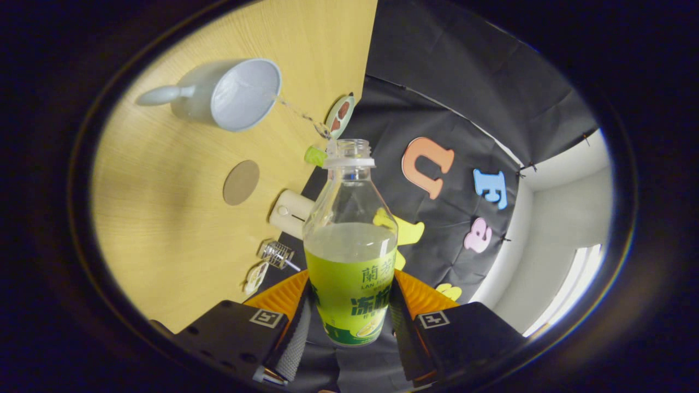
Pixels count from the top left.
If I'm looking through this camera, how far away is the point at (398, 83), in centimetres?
That's 78.4 cm.

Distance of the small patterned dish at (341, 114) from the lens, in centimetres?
It's about 64.1 cm away.

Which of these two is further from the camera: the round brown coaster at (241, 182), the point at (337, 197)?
the round brown coaster at (241, 182)

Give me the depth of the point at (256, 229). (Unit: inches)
Roughly 21.4 in from the viewpoint.

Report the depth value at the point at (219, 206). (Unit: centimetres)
I'd say 29.7 cm.

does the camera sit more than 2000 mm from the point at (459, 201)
no

